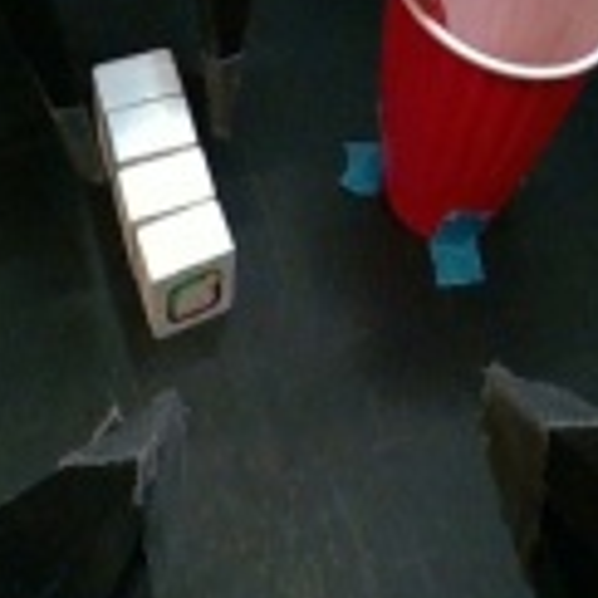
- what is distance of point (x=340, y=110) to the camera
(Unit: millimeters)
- That's 380mm.
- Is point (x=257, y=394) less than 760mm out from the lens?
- Yes.
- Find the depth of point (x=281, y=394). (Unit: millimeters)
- Roughly 311mm.
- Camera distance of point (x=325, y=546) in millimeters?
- Roughly 287mm.
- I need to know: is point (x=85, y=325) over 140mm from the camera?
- Yes.
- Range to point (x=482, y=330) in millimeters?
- Looks like 336mm.
